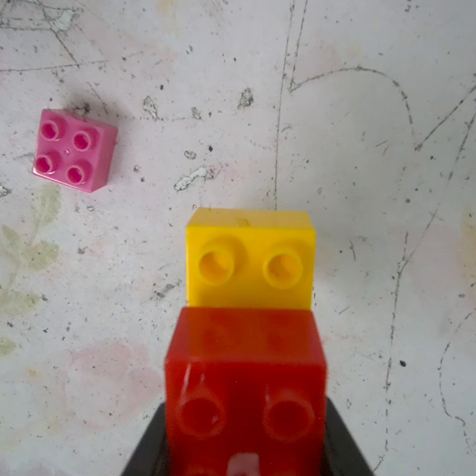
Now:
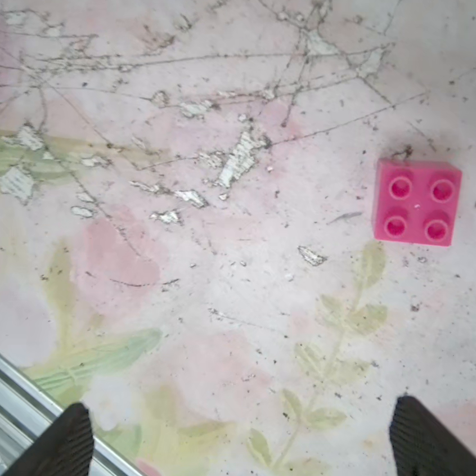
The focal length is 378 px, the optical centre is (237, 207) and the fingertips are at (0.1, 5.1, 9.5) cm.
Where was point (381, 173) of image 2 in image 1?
[43, 116]
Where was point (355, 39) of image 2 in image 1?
out of view
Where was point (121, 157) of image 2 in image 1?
out of view
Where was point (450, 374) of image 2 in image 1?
[104, 314]
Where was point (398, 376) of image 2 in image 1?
[62, 312]
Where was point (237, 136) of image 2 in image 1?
out of view
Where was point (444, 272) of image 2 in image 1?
[106, 222]
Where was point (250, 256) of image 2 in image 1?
out of view
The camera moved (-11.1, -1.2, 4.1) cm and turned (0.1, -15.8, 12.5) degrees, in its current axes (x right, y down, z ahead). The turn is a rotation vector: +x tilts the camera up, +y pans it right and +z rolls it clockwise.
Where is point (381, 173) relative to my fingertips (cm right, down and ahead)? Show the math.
Same point in image 1: (43, 116)
Lens distortion: small
Corrected for the turn = (43, 116) rotated by (-0.1, 15.8, -12.5) degrees = (147, 155)
Disparity in x = 147 - 381 = -234 px
Pixels from centre = 147 - 237 = -90 px
Depth = (focal length * move right - pixels from centre * move ahead) / disparity = (378 * (-11.1) - (-90) * 4.1) / (-234) = (-4195.8 - (-369)) / (-234) = -3826.8 / (-234) = 16.4 cm
Right of the camera = (x - centre x) * depth / focal length = (381 - 237) * 16.4 / 378 = 6.2 cm
Down from the camera = (y - centre y) * depth / focal length = (173 - 207) * 16.4 / 378 = -1.5 cm
Offset = (right, down, depth) - fingertips = (6.2, -1.5, 16.4) - (0.1, 5.1, 9.5) = (6.1, -6.6, 6.9) cm
Would closing now pinch that exact spot? no
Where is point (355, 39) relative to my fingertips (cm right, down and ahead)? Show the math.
Same point in image 1: out of view, so can't triangulate
Depth ≈ 17.1 cm
Right of the camera ≈ 5.3 cm
Down from the camera ≈ -7.1 cm
Offset = (right, down, depth) - fingertips = (5.3, -7.1, 17.1) - (0.1, 5.1, 9.5) = (5.2, -12.2, 7.6) cm
Would closing now pinch that exact spot? no
